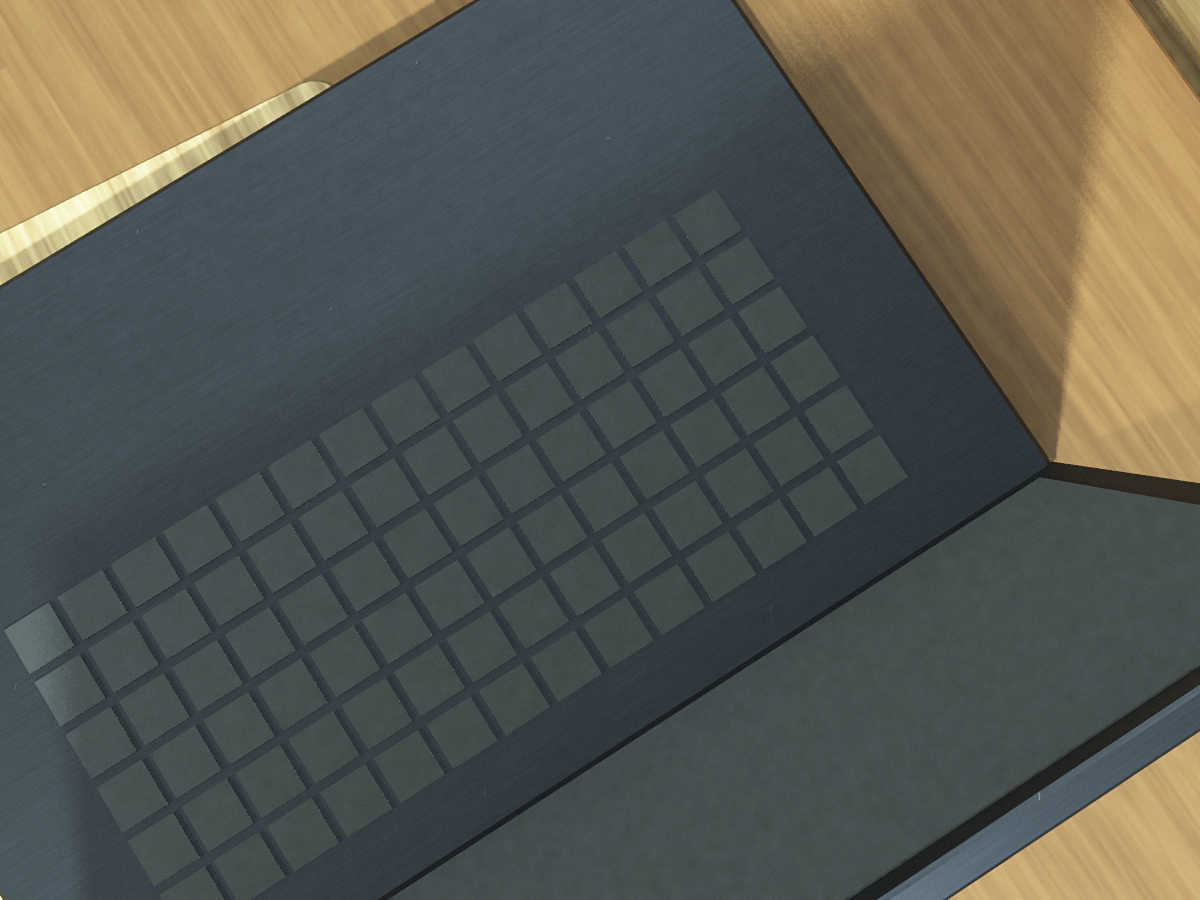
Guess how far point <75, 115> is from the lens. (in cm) 60.5
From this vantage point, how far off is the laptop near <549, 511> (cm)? 57.1
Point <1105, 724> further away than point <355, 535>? no
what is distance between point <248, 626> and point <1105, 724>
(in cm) 28.9
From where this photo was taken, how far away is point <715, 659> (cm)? 56.5
